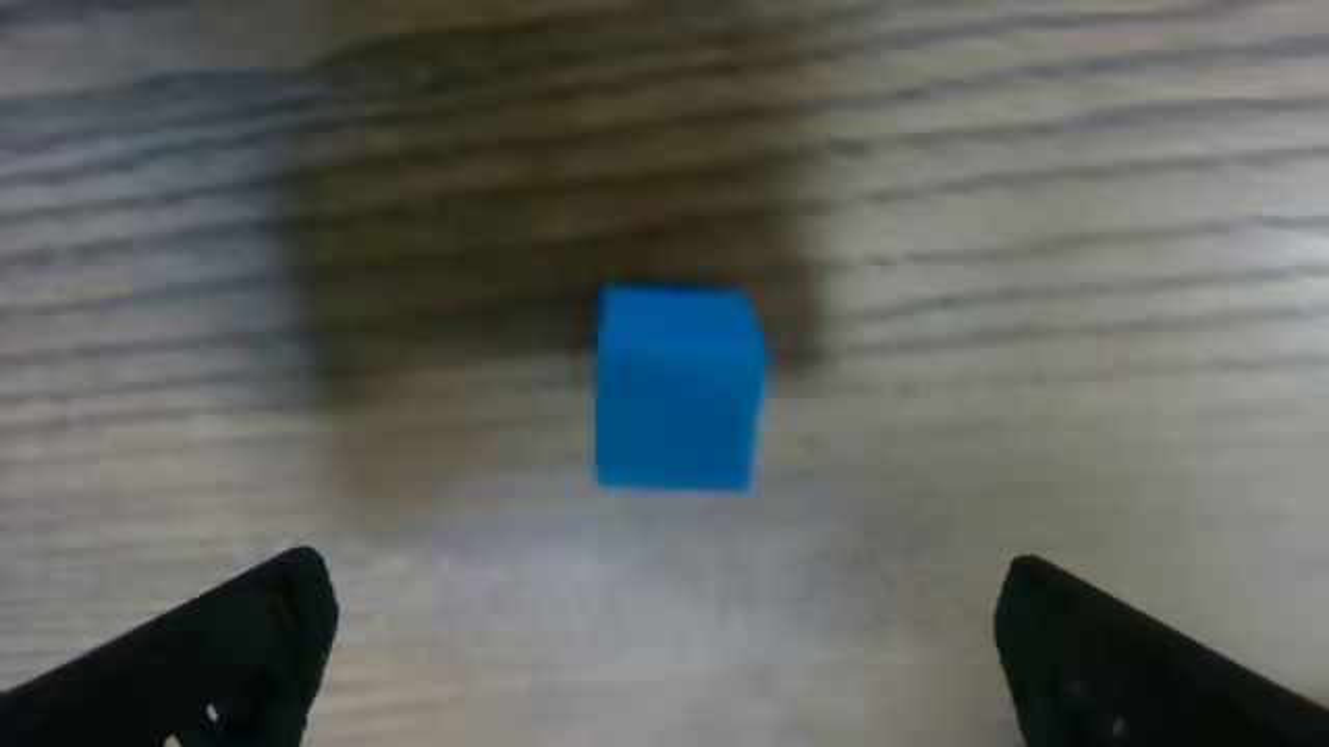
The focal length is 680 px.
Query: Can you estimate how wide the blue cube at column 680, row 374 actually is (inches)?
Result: Approximately 1.0 inches.
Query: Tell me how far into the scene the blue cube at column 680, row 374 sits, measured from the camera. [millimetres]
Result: Its depth is about 102 millimetres.
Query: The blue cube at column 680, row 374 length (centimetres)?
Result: I'd say 3.6 centimetres.
